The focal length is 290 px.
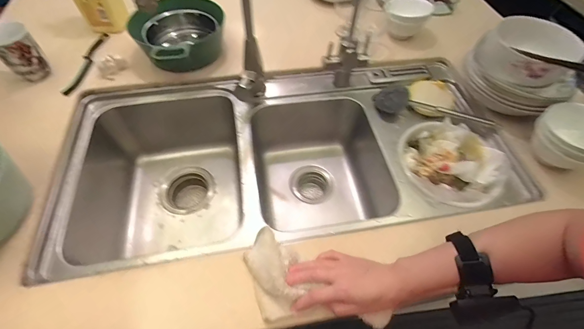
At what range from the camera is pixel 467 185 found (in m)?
0.603

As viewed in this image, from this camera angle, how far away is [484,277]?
13.62 inches

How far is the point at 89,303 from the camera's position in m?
0.418

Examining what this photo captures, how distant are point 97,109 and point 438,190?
2.512 ft

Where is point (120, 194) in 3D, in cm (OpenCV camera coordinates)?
(-43.4, 7.6, 72.4)

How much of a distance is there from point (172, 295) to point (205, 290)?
0.049 m

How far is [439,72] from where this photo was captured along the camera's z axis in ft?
2.729

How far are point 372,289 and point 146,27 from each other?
0.713 m

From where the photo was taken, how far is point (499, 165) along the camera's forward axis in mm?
612

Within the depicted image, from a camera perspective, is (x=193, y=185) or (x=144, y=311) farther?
(x=193, y=185)

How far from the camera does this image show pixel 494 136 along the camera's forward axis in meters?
0.664

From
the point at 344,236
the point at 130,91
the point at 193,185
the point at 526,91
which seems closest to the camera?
the point at 344,236

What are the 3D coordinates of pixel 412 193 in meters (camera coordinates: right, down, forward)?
(0.235, 0.056, 0.561)

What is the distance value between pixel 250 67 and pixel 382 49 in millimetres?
434

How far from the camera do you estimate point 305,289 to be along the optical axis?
1.330 ft

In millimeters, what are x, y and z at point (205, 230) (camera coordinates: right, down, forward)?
(-214, 164, 707)

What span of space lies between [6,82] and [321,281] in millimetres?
854

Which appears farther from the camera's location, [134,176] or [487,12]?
[487,12]

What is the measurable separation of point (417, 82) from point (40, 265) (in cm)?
88.6

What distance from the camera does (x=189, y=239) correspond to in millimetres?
699

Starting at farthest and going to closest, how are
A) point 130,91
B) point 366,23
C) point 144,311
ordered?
point 366,23 → point 130,91 → point 144,311

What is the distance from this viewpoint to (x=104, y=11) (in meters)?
0.742

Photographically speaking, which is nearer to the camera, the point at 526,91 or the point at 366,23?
the point at 526,91
